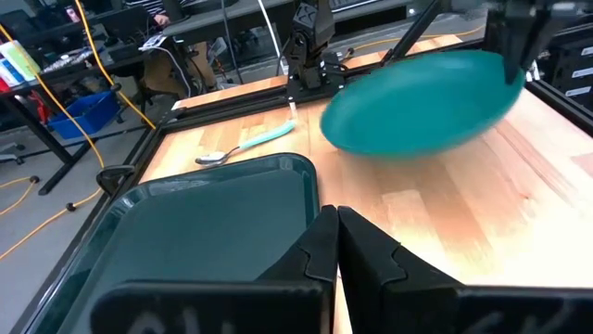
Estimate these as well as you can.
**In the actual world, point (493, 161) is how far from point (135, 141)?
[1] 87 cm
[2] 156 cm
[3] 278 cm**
[3]

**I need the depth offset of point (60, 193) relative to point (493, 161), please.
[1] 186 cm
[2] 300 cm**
[1]

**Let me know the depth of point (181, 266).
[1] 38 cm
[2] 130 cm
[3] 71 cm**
[1]

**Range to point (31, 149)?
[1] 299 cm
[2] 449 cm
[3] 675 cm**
[1]

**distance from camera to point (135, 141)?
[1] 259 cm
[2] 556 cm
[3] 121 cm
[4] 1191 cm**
[1]

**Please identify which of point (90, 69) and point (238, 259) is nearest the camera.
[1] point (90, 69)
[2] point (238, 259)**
[2]

